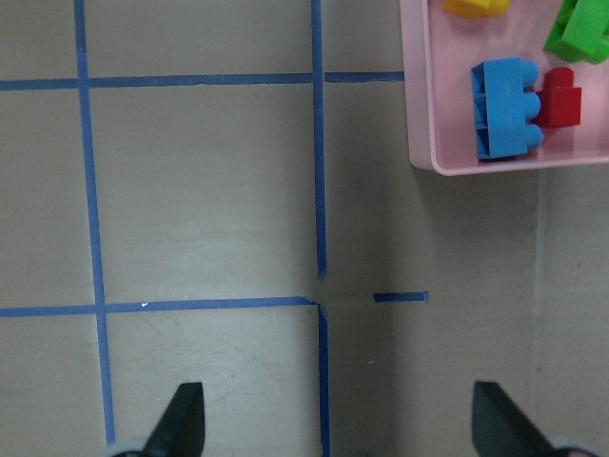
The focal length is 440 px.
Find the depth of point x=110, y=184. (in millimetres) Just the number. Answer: 463
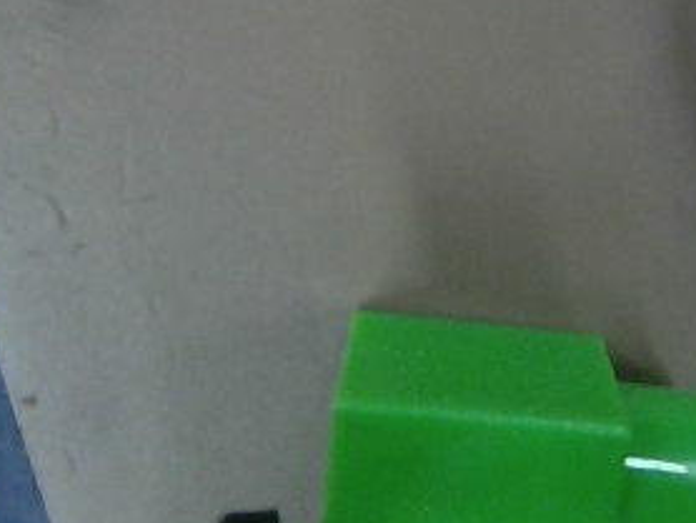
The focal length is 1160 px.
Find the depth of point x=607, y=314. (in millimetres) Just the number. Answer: 173
